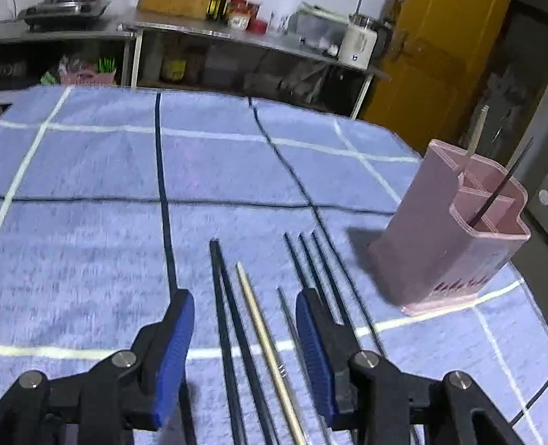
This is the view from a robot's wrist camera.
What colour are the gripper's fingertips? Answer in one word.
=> Blue
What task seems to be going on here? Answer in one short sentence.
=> The gripper seems to be sorting chopsticks, with some already standing in a holder.
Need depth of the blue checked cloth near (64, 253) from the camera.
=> 22.0 cm
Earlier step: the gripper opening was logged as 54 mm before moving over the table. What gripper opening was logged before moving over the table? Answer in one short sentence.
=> The gripper opening was logged as 54 mm.
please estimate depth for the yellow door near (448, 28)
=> 131.4 cm
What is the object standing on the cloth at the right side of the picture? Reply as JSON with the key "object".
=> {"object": "utensil holder"}
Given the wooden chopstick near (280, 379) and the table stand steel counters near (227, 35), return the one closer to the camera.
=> the wooden chopstick
